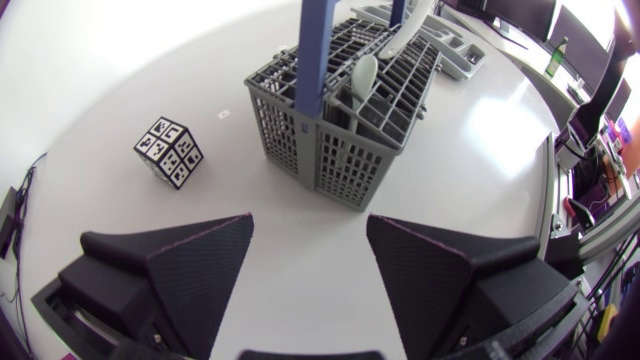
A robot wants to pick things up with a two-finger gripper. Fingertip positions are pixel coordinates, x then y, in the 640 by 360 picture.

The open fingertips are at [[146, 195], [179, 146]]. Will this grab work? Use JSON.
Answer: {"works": false, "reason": "finger_hits_object"}

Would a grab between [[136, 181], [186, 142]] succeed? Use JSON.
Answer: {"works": false, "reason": "finger_hits_object"}

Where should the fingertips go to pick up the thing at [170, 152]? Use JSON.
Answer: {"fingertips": [[144, 172], [195, 135]]}

